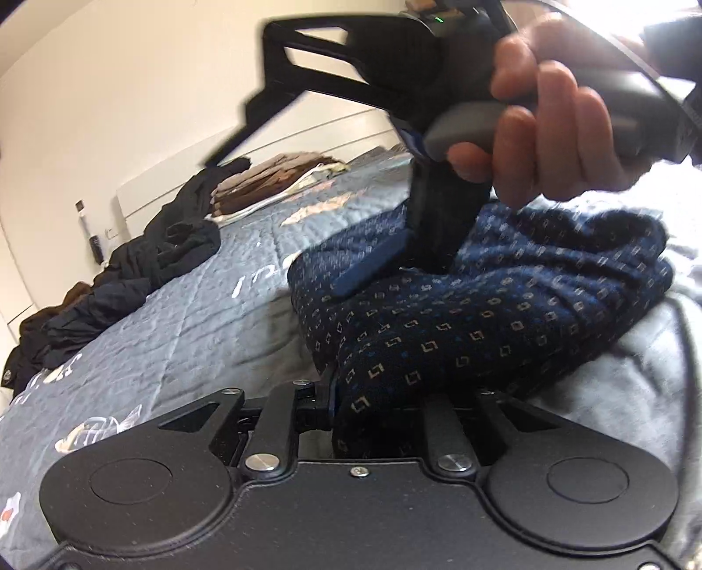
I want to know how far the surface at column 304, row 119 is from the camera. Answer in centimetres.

171 centimetres

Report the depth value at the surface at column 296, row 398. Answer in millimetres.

99 millimetres

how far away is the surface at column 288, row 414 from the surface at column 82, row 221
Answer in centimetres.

232 centimetres

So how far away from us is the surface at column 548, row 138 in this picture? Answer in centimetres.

10 centimetres

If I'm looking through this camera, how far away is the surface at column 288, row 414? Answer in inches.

3 inches

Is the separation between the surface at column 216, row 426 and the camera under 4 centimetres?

no

